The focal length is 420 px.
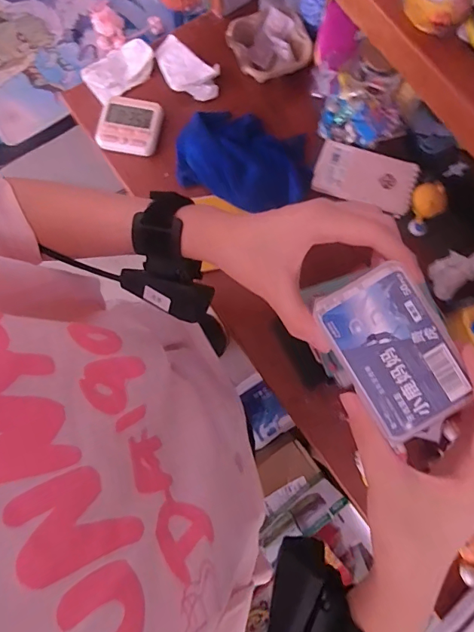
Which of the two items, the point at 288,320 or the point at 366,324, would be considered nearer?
the point at 366,324

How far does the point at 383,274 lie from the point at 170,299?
0.541 feet

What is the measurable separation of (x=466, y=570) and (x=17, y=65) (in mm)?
967

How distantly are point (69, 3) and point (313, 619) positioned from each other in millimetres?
925

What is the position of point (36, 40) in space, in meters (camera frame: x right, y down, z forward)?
(-0.338, -0.475, 0.702)

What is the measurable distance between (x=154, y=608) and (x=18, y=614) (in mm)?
69

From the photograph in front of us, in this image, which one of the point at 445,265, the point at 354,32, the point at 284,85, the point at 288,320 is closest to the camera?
the point at 288,320

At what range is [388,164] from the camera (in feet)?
1.78

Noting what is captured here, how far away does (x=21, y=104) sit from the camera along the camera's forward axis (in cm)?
68.7

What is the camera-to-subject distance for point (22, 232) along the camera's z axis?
0.33 meters

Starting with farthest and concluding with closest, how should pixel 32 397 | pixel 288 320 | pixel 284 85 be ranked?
1. pixel 284 85
2. pixel 288 320
3. pixel 32 397

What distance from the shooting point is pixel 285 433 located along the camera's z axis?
1.30m

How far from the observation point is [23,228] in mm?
330

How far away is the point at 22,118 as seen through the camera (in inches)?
26.86

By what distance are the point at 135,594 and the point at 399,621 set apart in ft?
0.49

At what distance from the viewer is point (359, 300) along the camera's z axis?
0.24m

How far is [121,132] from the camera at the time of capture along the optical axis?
0.58 meters

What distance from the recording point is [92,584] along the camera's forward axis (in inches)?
8.19

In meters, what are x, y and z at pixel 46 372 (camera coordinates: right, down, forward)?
(-0.100, 0.027, 0.242)

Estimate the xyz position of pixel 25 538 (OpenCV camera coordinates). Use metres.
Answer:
(-0.085, 0.089, 0.195)

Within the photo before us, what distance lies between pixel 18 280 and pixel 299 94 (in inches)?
20.81

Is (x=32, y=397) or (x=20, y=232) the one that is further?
(x=20, y=232)

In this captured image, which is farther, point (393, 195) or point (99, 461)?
point (393, 195)
